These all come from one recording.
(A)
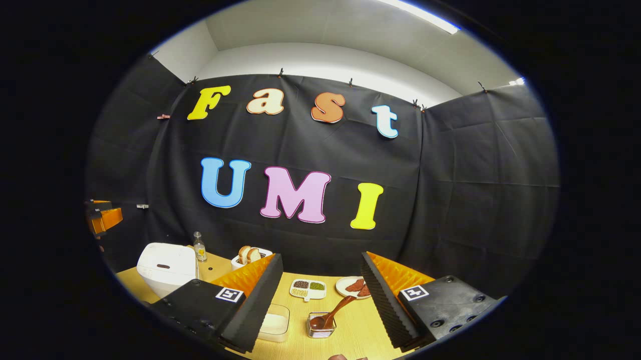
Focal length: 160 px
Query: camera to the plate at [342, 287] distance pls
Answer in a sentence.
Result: The picture puts the plate at [342, 287] at a depth of 58.3cm.
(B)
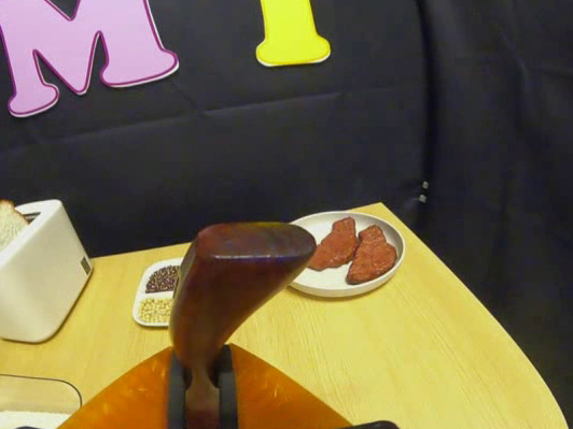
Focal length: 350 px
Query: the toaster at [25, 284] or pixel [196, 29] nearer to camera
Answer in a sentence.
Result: Between the toaster at [25, 284] and pixel [196, 29], the one closer to the camera is the toaster at [25, 284].
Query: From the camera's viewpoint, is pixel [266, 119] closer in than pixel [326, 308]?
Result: nope
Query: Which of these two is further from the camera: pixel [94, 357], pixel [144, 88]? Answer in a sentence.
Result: From the camera's viewpoint, the farther of pixel [94, 357] and pixel [144, 88] is pixel [144, 88].
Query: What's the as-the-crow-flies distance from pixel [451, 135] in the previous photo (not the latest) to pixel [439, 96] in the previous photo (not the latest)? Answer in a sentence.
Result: The segment joining pixel [451, 135] in the previous photo (not the latest) and pixel [439, 96] in the previous photo (not the latest) has a length of 89.9cm.
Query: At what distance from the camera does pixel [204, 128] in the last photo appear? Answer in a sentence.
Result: Looking through the camera, pixel [204, 128] in the last photo is about 62.8cm away.
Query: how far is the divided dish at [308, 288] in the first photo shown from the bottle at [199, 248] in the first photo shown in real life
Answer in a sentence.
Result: The estimated distance from the divided dish at [308, 288] in the first photo shown to the bottle at [199, 248] in the first photo shown is 57.8cm.
